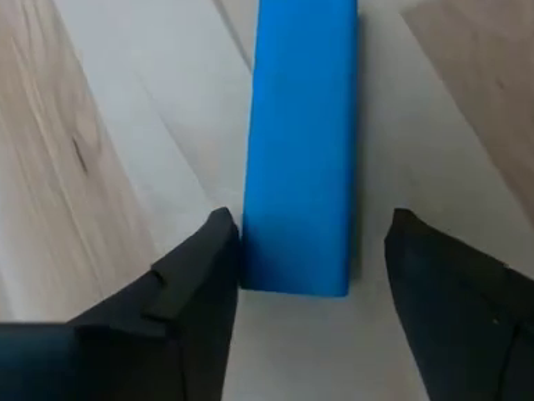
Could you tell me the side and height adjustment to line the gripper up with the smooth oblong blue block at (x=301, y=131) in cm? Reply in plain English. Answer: Depth aside, aligning with the smooth oblong blue block at (x=301, y=131) needs a move of 0.3 cm left and 2.6 cm up.
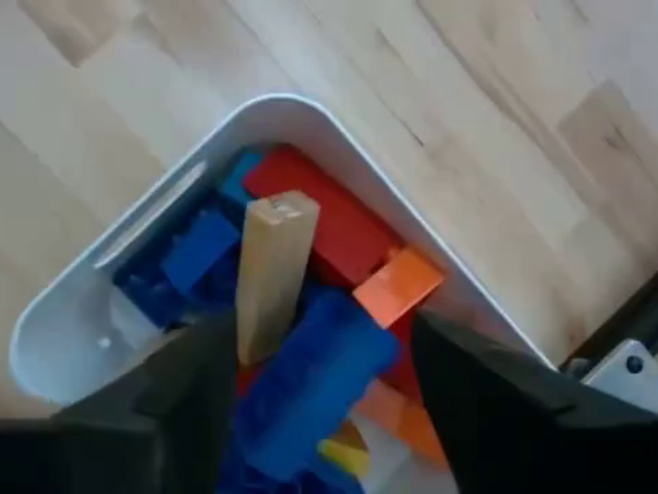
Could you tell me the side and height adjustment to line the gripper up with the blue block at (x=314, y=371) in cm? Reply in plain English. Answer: Depth aside, aligning with the blue block at (x=314, y=371) needs a move of 0.1 cm left and 4.0 cm down.
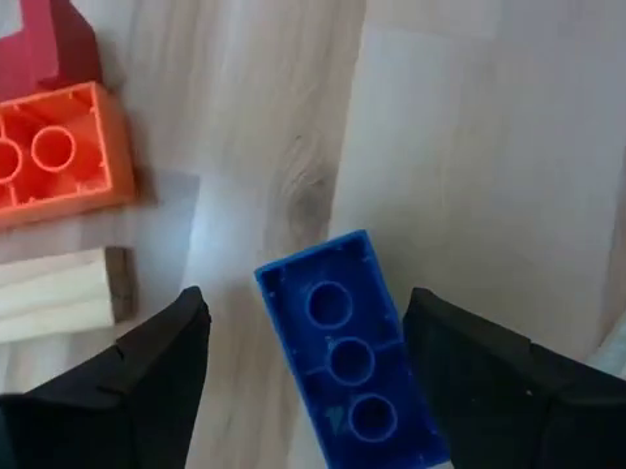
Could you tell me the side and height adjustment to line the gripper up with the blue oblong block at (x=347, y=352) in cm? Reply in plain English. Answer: Depth aside, aligning with the blue oblong block at (x=347, y=352) needs a move of 1.2 cm right and 1.1 cm down.
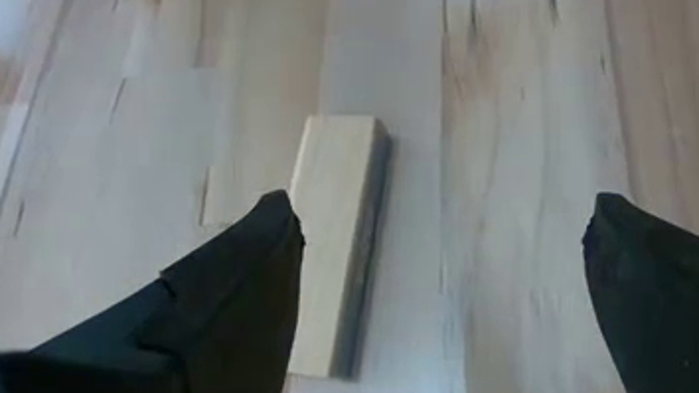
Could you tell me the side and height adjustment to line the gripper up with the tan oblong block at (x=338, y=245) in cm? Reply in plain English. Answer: Depth aside, aligning with the tan oblong block at (x=338, y=245) needs a move of 2.2 cm left and 4.0 cm down.
